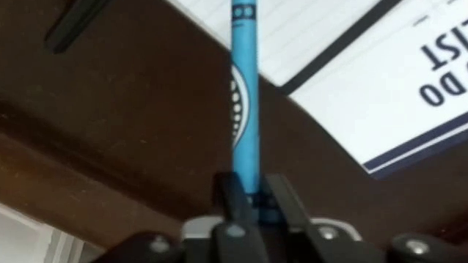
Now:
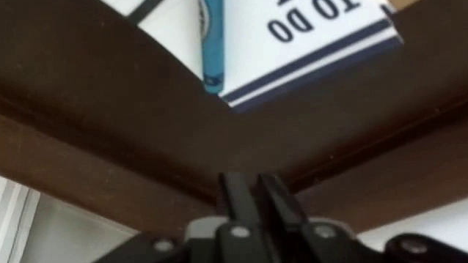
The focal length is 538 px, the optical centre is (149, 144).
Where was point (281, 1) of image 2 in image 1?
[436, 66]
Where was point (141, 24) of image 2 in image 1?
[293, 94]
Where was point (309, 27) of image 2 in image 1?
[461, 90]
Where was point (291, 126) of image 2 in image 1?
[405, 198]
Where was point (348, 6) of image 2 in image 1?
out of view
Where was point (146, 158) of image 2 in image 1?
hidden
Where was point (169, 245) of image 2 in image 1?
on the gripper
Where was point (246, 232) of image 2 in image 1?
on the gripper
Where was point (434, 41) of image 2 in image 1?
out of view
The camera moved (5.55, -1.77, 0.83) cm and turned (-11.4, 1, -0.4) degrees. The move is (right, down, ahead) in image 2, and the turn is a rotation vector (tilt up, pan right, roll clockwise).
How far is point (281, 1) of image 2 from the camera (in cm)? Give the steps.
Match in image 1: (436, 66)
Lens distortion: small
Without the rotation = (436, 66) rotated by (11.4, -1, 0.4) degrees = (439, -45)
Parallax in x = 439 - 281 = 158 px
Pixels from centre = 439 - 149 = 290 px
Depth = (focal length * move right - pixels from centre * move ahead) / parallax = (538 * 5.55 - 290 * 0.83) / 158 = (2985.9 - 240.7) / 158 = 2745.2 / 158 = 17.4 cm
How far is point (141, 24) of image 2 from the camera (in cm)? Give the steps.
Match in image 1: (293, 94)
Lens distortion: small
Without the rotation = (293, 94) rotated by (11.4, -1, 0.4) degrees = (289, -16)
Parallax in x = 289 - 141 = 148 px
Pixels from centre = 289 - 149 = 140 px
Depth = (focal length * move right - pixels from centre * move ahead) / parallax = (538 * 5.55 - 140 * 0.83) / 148 = (2985.9 - 116.2) / 148 = 2869.7 / 148 = 19.4 cm
